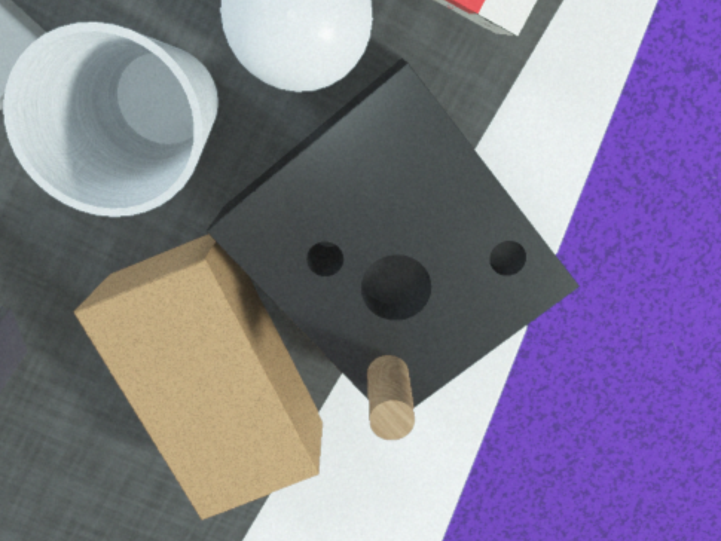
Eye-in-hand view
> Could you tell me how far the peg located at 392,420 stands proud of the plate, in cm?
4 centimeters
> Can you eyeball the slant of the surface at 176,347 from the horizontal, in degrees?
0°
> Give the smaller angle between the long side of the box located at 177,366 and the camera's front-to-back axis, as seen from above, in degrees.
22°
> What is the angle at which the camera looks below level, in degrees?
70°
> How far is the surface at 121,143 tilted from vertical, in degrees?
7°
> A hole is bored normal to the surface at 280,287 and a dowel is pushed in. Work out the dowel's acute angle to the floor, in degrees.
90°
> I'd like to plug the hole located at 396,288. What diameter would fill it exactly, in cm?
3 centimeters
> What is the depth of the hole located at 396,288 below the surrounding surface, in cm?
2 centimeters
